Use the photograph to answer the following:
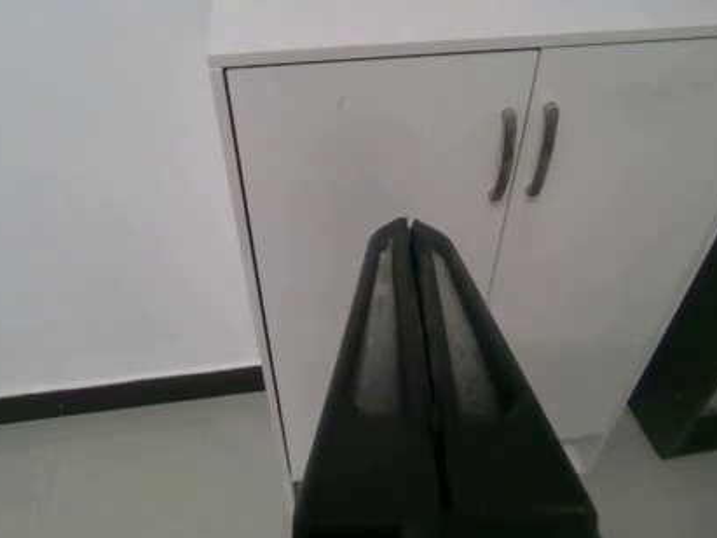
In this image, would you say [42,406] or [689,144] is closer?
[689,144]

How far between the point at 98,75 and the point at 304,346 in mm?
411

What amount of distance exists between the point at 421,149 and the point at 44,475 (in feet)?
3.046

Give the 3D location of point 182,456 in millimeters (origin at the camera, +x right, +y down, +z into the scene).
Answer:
(-318, 339, 1037)

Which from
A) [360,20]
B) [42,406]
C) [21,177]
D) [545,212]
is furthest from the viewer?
[42,406]

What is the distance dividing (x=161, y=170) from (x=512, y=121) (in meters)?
0.502

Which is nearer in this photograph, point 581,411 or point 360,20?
point 360,20

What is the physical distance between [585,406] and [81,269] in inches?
31.14

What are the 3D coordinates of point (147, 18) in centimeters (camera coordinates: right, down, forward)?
(-24.3, -28.8, 65.4)

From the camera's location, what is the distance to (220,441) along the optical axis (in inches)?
41.68

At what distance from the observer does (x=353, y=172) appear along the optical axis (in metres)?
0.494

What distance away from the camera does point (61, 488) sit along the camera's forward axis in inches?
39.34

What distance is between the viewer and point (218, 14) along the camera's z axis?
46.8 centimetres

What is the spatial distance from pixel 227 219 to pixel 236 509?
0.498m

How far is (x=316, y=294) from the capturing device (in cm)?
58.3

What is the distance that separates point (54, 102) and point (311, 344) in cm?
43.7

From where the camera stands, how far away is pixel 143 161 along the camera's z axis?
772 millimetres

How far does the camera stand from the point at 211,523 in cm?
96.0

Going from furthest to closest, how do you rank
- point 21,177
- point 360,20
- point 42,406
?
1. point 42,406
2. point 21,177
3. point 360,20

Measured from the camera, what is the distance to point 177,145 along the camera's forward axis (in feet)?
2.505

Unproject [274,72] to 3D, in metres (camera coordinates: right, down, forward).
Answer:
(-0.062, -0.146, 0.423)

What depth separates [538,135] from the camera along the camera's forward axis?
505 millimetres

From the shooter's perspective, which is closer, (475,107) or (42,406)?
(475,107)
